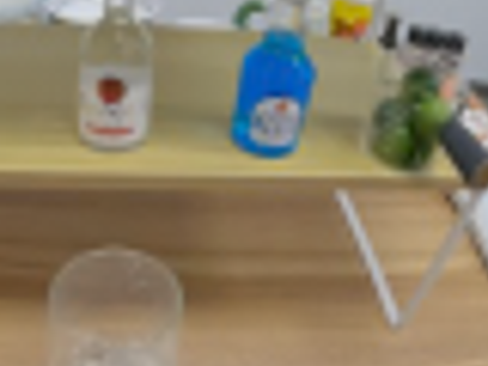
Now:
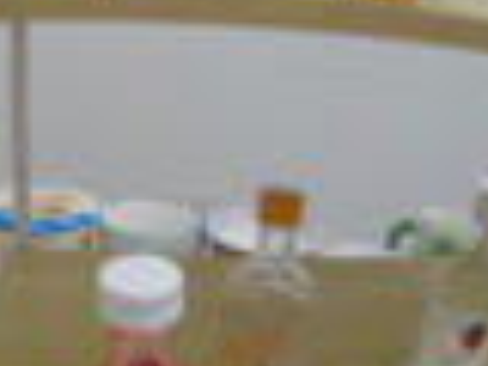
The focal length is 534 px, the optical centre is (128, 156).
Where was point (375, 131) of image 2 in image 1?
out of view
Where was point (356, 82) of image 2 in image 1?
out of view
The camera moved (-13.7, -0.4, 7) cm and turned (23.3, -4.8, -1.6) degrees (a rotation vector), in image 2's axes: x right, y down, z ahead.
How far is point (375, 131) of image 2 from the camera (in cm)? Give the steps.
Match in image 1: out of view, so can't triangulate
Depth by eye ≈ 197.2 cm
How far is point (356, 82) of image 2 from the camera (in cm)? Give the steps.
Match in image 1: out of view, so can't triangulate
Depth by eye ≈ 193.3 cm
